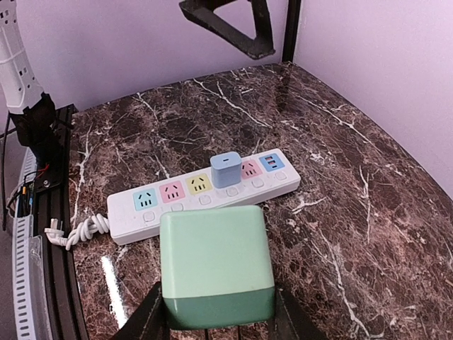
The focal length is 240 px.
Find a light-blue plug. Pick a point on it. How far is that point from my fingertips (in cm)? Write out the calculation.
Where the fingertips would meet: pixel (220, 293), depth ≈ 9.4 cm
Light-blue plug: pixel (226, 168), depth ≈ 33.4 cm
Ahead = object depth - fingertip depth = 33.4 - 9.4 = 24.0 cm
Right of the fingertips ≈ 0.9 cm
Down from the fingertips ≈ -5.4 cm
Distance = √(ahead² + right² + down²) = √(24.0² + 0.9² + (-5.4)²) = 24.6 cm
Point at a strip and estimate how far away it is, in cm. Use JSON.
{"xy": [141, 212], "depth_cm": 33.1}
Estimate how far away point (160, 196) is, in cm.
35.0
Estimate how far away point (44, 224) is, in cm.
33.9
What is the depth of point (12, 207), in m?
0.362
